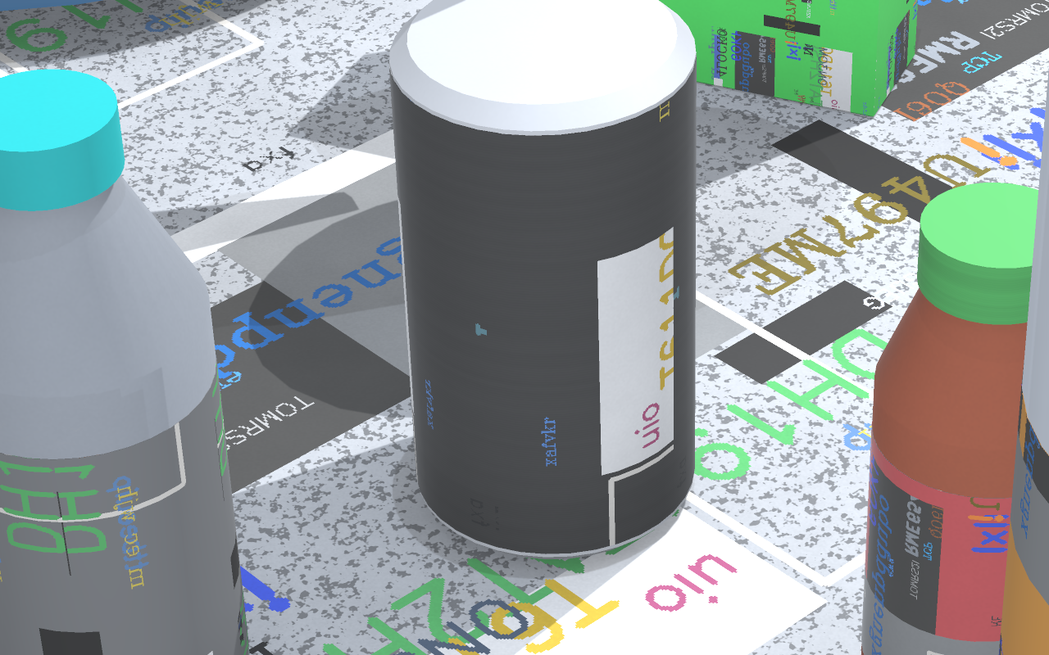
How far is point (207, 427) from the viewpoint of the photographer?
58.1cm

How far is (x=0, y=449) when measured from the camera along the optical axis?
563 millimetres

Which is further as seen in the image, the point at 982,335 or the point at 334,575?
the point at 334,575

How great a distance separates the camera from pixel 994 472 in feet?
1.863

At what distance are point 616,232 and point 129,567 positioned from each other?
0.126m

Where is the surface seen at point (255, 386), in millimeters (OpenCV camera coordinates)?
(-67, 15, 732)

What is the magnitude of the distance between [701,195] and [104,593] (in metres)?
0.268

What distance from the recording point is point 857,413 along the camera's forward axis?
715mm

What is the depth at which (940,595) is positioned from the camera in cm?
58.9

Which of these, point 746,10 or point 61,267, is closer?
point 61,267

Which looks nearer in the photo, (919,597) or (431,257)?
(919,597)

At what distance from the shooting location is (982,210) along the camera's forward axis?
0.565 metres

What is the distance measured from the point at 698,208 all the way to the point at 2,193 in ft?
0.945

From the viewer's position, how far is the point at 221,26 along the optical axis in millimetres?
882

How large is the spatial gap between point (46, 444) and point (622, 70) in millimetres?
146

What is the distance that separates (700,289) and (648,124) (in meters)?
0.155

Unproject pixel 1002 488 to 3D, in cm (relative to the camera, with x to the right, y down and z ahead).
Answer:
(9.3, 3.1, 57.0)

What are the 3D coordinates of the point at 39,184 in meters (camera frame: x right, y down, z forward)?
(-0.090, -0.026, 0.541)

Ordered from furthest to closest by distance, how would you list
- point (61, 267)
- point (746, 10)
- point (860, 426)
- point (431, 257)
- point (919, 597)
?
1. point (746, 10)
2. point (860, 426)
3. point (431, 257)
4. point (919, 597)
5. point (61, 267)

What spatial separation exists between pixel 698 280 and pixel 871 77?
0.096 metres

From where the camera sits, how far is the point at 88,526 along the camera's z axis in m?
0.571

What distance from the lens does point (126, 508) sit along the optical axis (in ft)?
1.875

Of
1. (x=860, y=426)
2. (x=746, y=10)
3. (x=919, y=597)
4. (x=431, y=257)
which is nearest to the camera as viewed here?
(x=919, y=597)
